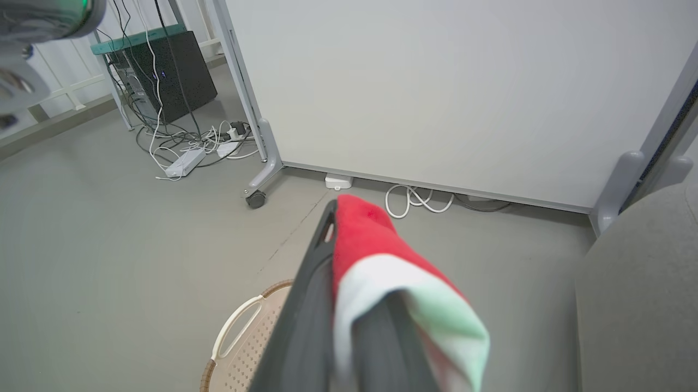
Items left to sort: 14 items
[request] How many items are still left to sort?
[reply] 14 items
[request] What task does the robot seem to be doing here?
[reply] It seems to be picking up a piece of cloth, perhaps to put it in the basket.
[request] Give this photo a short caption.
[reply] Gripper holding a colourful cloth near a basket
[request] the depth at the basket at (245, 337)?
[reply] The camera is 44.2 centimeters from the basket at (245, 337).
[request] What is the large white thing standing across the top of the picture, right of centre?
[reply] It looks like a whiteboard or white panel on a wheeled stand.
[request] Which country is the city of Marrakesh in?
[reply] Marrakesh is in Morocco.
